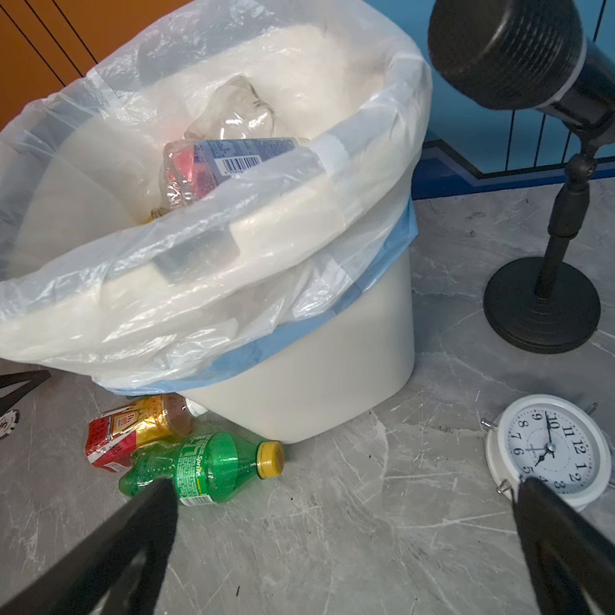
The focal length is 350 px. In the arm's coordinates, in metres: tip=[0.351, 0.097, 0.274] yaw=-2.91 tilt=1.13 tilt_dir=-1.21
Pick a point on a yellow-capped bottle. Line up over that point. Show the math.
Yellow-capped bottle: pixel (205, 468)
Where the gripper would land: (419, 551)
Offset right in the picture ≈ -0.186 m
Offset up in the picture ≈ 0.061 m
Picture right, in the arm's axes = (cos(yaw), sin(yaw)) = (cos(-2.91), sin(-2.91)) = (-0.973, -0.230)
Picture up, in the arm's axes = (-sin(yaw), cos(yaw)) = (0.230, -0.973)
Move = offset right × picture right + offset up × picture up = -0.186 × (-0.973, -0.230) + 0.061 × (0.230, -0.973) = (0.195, -0.017) m
Goal = tip + move = (0.351, 0.097) + (0.195, -0.017) = (0.546, 0.080) m
Length of the move = √(0.195² + (-0.017)²) = 0.196 m
Lined up before moving (within 0.02 m)? 0.196 ≥ 0.02, so no
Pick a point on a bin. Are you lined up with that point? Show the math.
Bin: pixel (316, 373)
Where the gripper would land: (419, 551)
Offset right in the picture ≈ -0.053 m
Offset up in the picture ≈ 0.100 m
Picture right, in the arm's axes = (cos(yaw), sin(yaw)) = (cos(-2.91), sin(-2.91)) = (-0.973, -0.230)
Picture up, in the arm's axes = (-sin(yaw), cos(yaw)) = (0.230, -0.973)
Move = offset right × picture right + offset up × picture up = -0.053 × (-0.973, -0.230) + 0.100 × (0.230, -0.973) = (0.075, -0.085) m
Goal = tip + move = (0.351, 0.097) + (0.075, -0.085) = (0.426, 0.012) m
Length of the move = √(0.075² + (-0.085)²) = 0.113 m
Lined up (within 0.02 m)? 0.113 ≥ 0.02, so no
